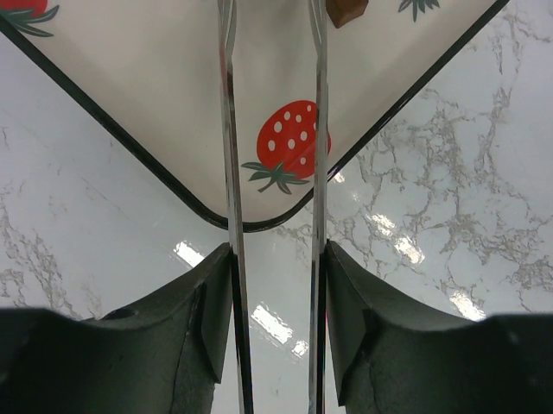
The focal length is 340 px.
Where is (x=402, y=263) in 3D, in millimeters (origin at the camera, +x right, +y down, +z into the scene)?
(85, 39, 239)

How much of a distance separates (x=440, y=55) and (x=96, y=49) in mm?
214

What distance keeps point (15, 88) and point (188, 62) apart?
104 millimetres

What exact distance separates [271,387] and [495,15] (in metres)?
0.30

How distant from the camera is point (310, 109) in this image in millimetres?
215

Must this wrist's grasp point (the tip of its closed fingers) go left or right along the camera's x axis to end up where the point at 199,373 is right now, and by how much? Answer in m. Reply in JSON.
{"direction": "left", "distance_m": 0.019}

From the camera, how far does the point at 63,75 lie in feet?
0.62

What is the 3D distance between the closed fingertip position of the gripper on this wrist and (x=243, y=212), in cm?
7.4

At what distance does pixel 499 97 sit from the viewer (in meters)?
0.23

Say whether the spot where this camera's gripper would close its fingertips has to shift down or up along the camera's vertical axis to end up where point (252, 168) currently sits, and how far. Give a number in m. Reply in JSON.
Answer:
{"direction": "up", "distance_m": 0.044}

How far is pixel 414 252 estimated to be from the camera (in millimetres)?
238

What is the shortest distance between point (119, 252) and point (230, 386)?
0.12m

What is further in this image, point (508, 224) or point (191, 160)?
point (508, 224)

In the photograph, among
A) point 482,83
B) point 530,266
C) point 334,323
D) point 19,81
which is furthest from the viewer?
point 530,266

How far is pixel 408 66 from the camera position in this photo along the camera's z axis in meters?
0.22

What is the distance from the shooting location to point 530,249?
0.25 m

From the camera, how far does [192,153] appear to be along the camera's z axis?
0.21 m

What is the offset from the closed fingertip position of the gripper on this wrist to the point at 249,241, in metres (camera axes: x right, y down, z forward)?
(-0.020, 0.003, 0.077)

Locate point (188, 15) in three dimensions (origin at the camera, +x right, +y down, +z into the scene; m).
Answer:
(-0.056, -0.116, 0.202)

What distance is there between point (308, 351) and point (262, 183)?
124 millimetres

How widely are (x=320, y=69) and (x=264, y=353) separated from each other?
0.639ft

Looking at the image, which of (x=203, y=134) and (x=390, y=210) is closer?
(x=203, y=134)

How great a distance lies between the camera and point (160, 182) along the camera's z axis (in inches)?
8.49

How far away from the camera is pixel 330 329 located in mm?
127

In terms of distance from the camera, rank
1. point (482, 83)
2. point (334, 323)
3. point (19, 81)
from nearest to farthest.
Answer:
1. point (334, 323)
2. point (19, 81)
3. point (482, 83)

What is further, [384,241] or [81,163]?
[384,241]

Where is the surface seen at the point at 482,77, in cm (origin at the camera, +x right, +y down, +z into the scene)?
(13.6, -8.9, 22.7)
